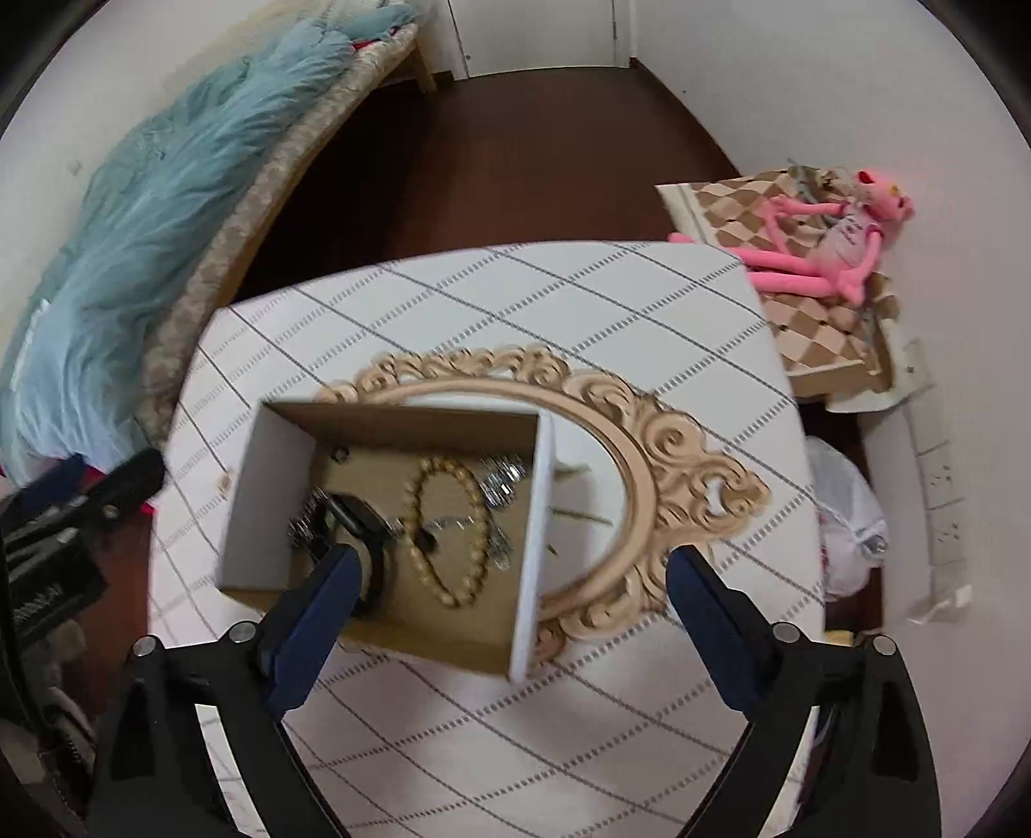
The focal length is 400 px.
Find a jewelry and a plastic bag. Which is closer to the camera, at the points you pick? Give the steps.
Jewelry: pixel (459, 597), depth ~ 21.7 cm
Plastic bag: pixel (846, 490), depth ~ 45.4 cm
Compare the depths: 21.7 < 45.4
Closer to the camera: jewelry
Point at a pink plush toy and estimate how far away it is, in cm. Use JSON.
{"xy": [821, 272], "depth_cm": 47.3}
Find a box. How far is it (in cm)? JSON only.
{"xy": [491, 635], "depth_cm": 21.0}
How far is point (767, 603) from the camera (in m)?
0.191
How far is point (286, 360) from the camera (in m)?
0.306
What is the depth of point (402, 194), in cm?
107.0
